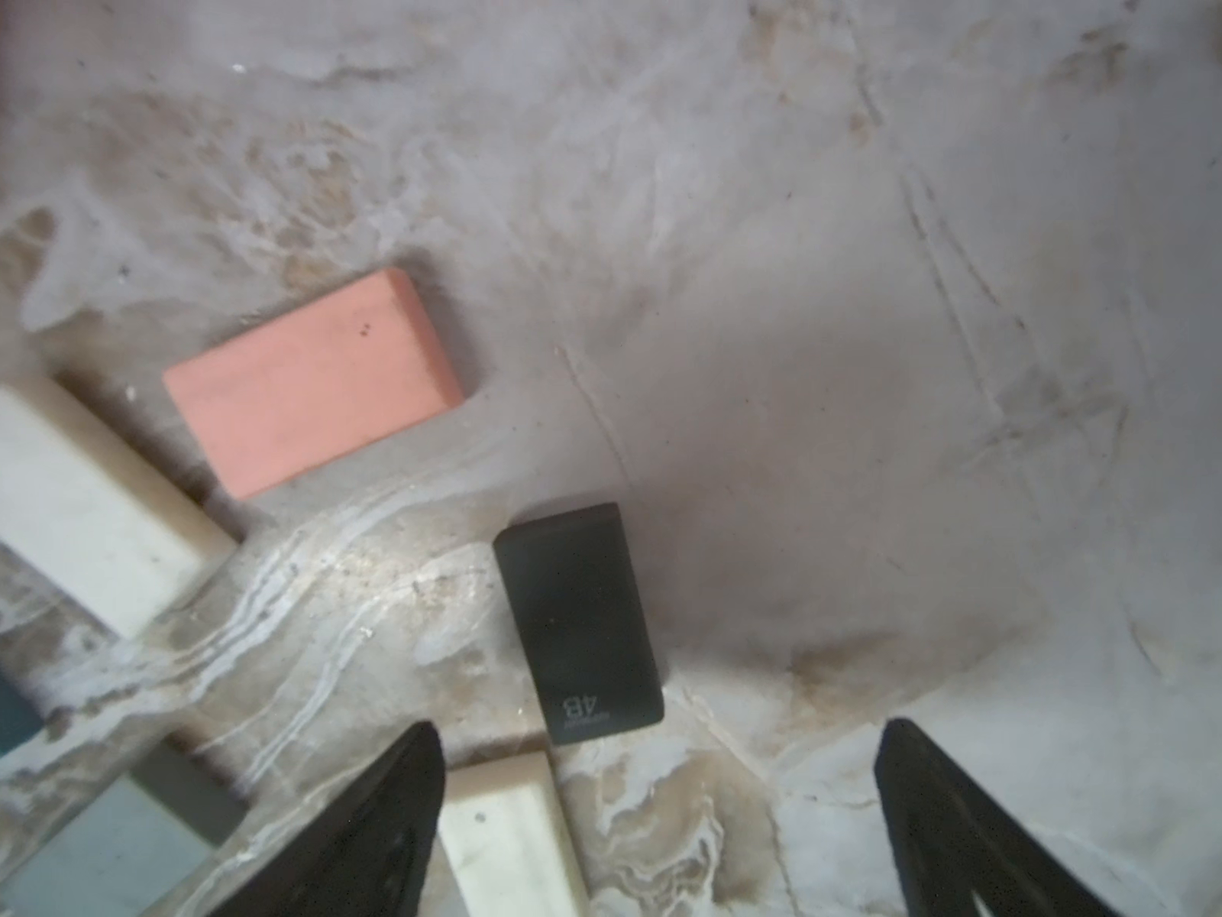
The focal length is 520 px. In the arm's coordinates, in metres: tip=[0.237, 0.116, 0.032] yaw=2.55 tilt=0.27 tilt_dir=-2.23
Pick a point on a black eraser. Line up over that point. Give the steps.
Black eraser: pixel (582, 622)
Spot straight below the gripper: (665, 705)
Error right in the image ≈ -0.017 m
Error up in the image ≈ 0.018 m
Image right, in the arm's axes = (cos(yaw), sin(yaw)) = (cos(2.55), sin(2.55)) = (-0.830, 0.558)
Image up, in the arm's axes = (-sin(yaw), cos(yaw)) = (-0.558, -0.830)
Move = error right * image right + error up * image up = -0.017 * (-0.830, 0.558) + 0.018 * (-0.558, -0.830) = (0.004, -0.024) m
New position = tip + move = (0.237, 0.116) + (0.004, -0.024) = (0.241, 0.092) m
Length of the move = sqrt(0.004^2 + (-0.024)^2) = 0.024 m
Lined up to begin with (within 0.02 m)? 0.024 >= 0.02, so no
